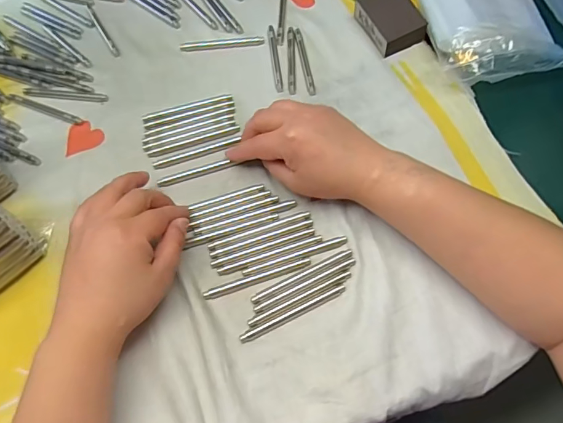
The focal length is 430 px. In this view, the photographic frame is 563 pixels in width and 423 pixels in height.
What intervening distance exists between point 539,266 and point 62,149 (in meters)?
0.436

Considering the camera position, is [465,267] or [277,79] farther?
[277,79]

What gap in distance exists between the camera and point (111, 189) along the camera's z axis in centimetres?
34.4

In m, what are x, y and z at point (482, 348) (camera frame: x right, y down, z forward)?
(0.156, 0.106, 0.340)

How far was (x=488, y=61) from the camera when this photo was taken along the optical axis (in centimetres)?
43.1

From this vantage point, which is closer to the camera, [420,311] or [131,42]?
[420,311]

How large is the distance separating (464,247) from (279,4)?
0.362 metres

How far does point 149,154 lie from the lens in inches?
16.74

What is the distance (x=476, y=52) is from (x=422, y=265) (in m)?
0.225

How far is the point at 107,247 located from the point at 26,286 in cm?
12.7

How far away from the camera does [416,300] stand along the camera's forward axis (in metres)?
0.357

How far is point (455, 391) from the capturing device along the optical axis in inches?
13.07

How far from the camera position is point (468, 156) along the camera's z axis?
41.5 centimetres

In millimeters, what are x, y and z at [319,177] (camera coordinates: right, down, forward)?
(31, -28, 357)

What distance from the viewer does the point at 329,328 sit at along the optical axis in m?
0.344

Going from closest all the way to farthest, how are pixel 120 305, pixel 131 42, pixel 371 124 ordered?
pixel 120 305 < pixel 371 124 < pixel 131 42

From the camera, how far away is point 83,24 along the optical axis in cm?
51.2

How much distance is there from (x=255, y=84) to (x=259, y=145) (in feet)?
0.404

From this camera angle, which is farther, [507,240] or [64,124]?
[64,124]

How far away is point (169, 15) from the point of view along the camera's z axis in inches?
20.26

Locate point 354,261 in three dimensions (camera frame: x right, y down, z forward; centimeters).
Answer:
(6.2, 4.3, 37.0)

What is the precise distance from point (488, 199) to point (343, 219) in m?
0.118

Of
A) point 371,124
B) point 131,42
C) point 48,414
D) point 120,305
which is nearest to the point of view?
point 48,414
